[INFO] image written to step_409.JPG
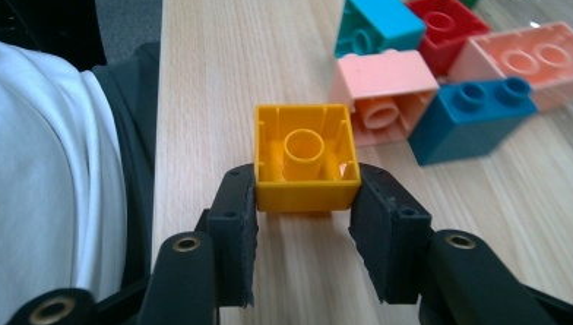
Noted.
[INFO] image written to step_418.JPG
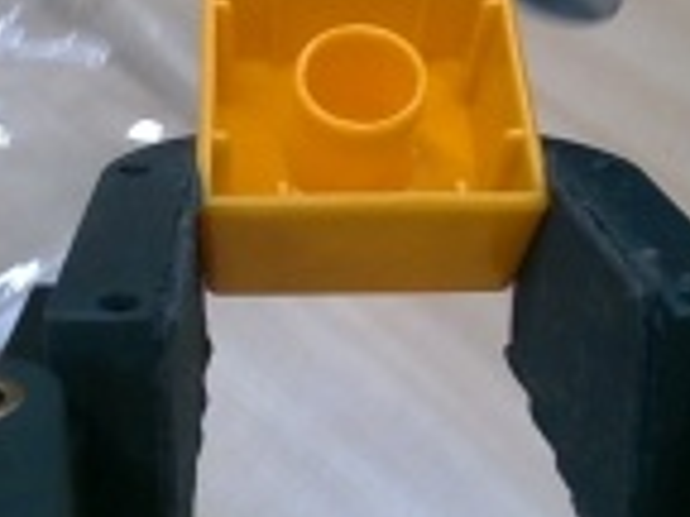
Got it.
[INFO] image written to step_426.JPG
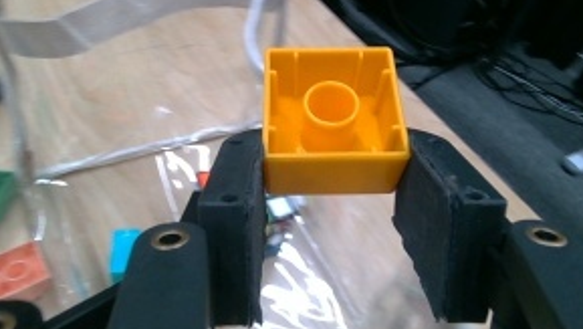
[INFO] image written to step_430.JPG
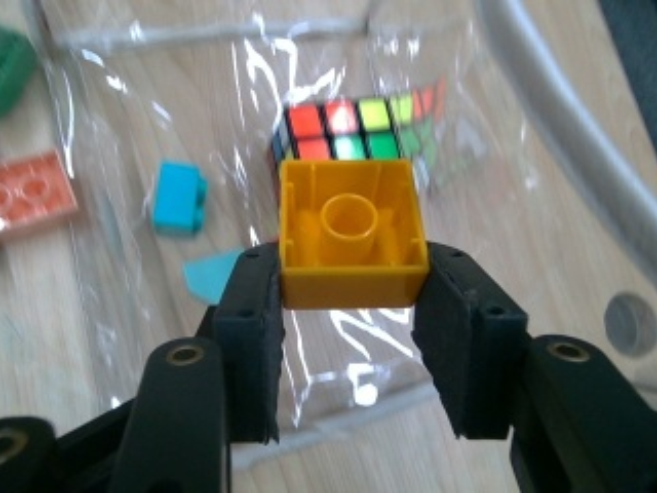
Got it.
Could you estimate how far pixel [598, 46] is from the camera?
That's 368 millimeters.

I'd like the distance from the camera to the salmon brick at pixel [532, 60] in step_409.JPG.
The camera is 130 millimeters from the salmon brick at pixel [532, 60] in step_409.JPG.

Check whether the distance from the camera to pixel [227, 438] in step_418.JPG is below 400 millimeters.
Yes

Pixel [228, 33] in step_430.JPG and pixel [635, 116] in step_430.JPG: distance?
About 325 millimeters, straight-line.

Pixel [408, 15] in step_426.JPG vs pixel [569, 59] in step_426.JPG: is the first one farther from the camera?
No

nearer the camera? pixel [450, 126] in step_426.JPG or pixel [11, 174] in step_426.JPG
pixel [11, 174] in step_426.JPG

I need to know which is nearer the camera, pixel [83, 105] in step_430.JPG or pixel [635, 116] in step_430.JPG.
Pixel [83, 105] in step_430.JPG is closer.

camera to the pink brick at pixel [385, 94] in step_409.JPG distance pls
It's about 108 millimeters away.

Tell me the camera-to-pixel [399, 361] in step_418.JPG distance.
Around 270 millimeters.

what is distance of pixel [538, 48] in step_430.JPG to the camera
It's about 347 millimeters away.

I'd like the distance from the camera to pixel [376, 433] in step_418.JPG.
Roughly 256 millimeters from the viewpoint.

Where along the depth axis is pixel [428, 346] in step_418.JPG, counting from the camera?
Roughly 274 millimeters from the viewpoint.

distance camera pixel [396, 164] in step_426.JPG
90 millimeters or so.

